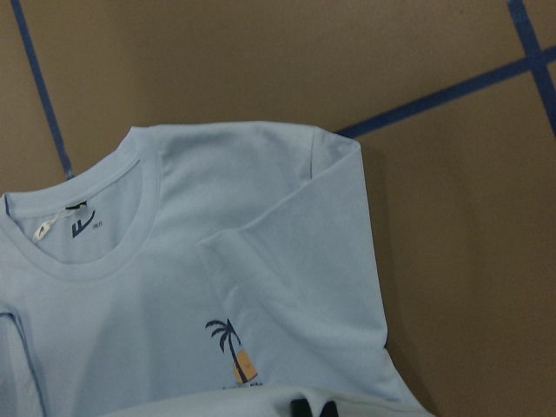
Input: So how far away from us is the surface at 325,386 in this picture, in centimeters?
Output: Looks like 32.0cm.
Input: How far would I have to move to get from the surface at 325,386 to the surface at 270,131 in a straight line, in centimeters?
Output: Roughly 20.8cm in a straight line.
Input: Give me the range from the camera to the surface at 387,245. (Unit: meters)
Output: Roughly 0.306m.
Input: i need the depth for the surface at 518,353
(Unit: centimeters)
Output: I'd say 28.5cm.
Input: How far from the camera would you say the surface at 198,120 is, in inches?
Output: It's 13.5in away.
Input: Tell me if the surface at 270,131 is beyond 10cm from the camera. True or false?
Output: True
